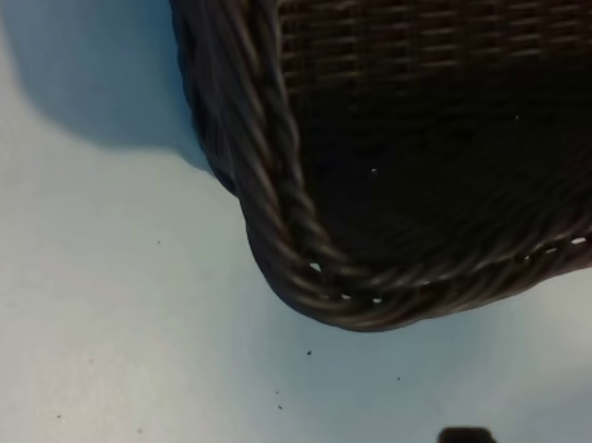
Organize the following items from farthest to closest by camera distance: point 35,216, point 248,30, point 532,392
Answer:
point 532,392 > point 35,216 > point 248,30

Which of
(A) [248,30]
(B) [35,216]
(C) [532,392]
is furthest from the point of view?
(C) [532,392]

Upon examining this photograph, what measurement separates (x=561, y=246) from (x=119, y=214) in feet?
0.445

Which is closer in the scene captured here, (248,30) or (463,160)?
(248,30)

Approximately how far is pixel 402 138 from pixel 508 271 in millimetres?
79

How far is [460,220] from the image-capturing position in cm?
22.5

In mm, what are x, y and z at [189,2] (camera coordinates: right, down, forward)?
(-30, -61, 219)

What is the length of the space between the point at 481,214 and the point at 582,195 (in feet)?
0.110

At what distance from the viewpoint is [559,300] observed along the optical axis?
322 mm

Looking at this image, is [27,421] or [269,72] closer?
[269,72]

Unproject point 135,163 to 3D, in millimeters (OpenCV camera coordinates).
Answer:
(-51, -18, 249)

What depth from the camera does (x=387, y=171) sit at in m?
0.269

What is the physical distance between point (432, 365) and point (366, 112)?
4.22 inches

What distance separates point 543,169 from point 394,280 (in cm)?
8.8

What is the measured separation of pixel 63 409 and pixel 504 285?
143mm

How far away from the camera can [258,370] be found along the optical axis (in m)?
0.282

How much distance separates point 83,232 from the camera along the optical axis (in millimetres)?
245

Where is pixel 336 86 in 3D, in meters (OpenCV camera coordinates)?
(0.014, -0.046, 0.264)

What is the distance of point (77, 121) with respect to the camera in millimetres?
238

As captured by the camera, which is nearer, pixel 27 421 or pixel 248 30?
pixel 248 30

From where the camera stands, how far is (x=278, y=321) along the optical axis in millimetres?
282

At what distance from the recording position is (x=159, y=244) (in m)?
0.257

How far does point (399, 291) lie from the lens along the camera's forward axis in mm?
198
